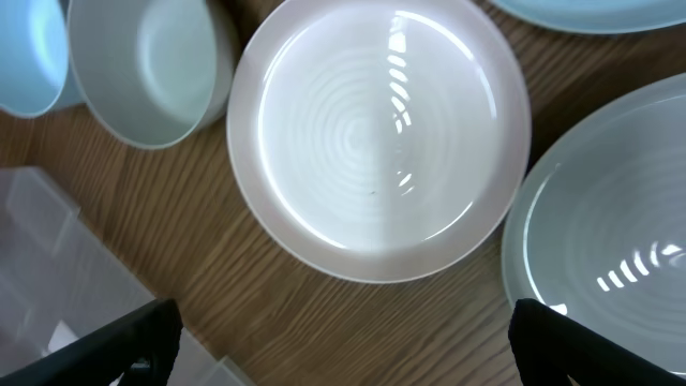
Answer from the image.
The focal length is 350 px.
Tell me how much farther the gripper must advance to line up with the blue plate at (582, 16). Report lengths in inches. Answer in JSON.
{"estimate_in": 4.8}
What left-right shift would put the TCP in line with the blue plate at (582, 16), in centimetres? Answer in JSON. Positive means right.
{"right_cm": 12.1}
